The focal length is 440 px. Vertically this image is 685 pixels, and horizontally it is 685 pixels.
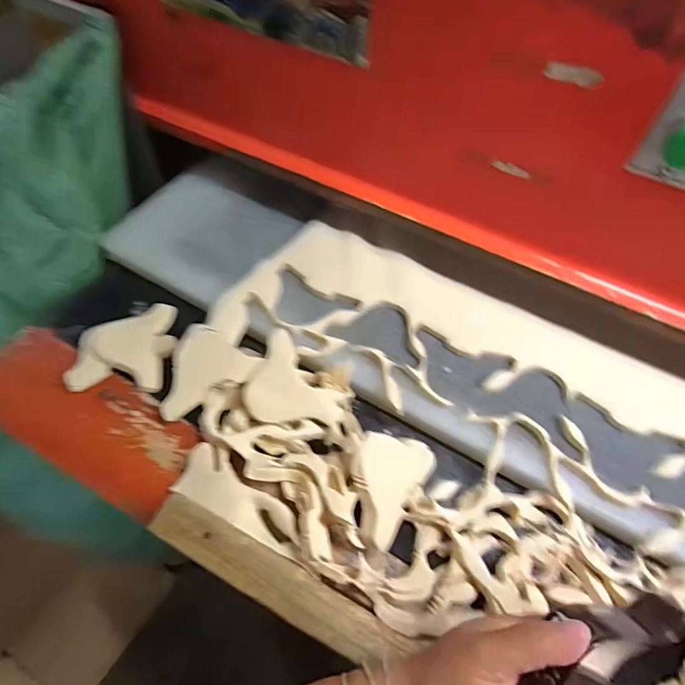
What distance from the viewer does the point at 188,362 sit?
1.644ft

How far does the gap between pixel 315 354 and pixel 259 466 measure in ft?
0.479

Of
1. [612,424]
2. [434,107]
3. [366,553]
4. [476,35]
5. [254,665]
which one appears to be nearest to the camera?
[366,553]

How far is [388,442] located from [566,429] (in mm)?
200

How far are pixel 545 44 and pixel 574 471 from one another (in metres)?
0.540

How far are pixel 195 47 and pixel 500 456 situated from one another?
2.110ft

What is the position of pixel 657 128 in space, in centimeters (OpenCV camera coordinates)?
(26.0, -17.6, 36.0)

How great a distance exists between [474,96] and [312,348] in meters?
0.458

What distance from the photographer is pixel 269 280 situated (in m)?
0.567

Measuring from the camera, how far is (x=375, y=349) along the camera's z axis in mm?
530

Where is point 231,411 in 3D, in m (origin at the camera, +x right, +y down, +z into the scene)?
(-0.121, 0.075, 0.476)

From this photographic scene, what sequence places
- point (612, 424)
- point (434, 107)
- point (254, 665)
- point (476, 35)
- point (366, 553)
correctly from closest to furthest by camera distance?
point (366, 553) → point (612, 424) → point (476, 35) → point (434, 107) → point (254, 665)

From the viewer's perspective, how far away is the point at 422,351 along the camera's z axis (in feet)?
1.710

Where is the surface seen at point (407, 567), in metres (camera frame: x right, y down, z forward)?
(0.062, 0.215, 0.416)

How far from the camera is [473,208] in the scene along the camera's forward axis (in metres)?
0.704

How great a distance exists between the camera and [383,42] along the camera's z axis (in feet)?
2.119

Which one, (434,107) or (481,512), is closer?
(481,512)

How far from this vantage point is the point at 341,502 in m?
0.417

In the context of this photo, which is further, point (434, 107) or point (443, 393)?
point (434, 107)

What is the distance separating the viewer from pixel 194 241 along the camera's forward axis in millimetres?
615

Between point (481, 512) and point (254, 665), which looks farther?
point (254, 665)

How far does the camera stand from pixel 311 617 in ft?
1.192

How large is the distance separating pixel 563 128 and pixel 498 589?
1.843 feet
